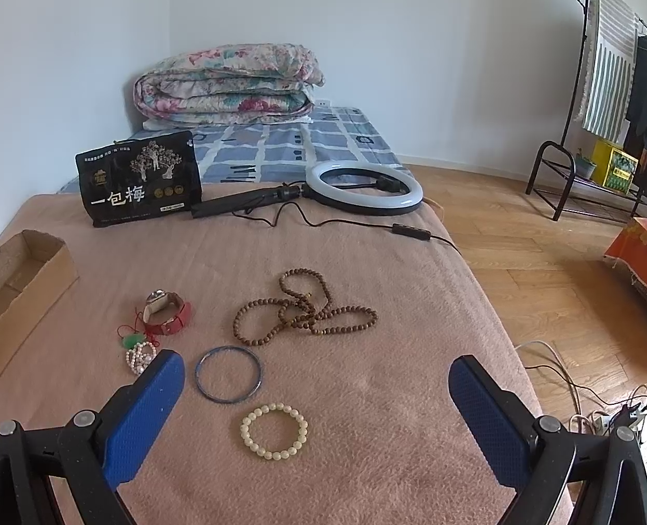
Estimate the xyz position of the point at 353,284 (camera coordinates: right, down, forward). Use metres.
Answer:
(0.040, 0.030, 0.428)

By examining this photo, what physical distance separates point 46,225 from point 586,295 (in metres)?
1.707

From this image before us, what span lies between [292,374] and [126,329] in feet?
0.695

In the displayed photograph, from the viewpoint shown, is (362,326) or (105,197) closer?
(362,326)

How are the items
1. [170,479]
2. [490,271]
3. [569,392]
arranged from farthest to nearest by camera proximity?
[490,271] > [569,392] > [170,479]

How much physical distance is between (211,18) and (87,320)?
1574 mm

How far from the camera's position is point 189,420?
10.15 inches

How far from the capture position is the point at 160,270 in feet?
1.386

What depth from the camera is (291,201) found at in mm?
610

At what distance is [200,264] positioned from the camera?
441 mm

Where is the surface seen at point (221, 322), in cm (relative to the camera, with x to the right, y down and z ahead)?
(-11.9, 7.1, 35.9)

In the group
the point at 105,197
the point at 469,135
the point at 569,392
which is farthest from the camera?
the point at 469,135

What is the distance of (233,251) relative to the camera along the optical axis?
47.1cm

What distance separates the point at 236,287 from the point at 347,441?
240 mm

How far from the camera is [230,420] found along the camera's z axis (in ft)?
0.869

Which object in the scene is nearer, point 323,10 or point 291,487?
point 291,487

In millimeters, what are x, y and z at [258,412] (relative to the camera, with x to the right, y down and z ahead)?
(-60, 141, 273)

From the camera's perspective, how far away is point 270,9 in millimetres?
1191

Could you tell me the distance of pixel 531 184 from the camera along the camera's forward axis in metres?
1.585

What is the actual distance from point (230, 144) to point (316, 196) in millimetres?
480

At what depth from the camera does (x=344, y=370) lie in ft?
1.059

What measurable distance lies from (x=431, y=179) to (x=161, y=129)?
134.8 centimetres
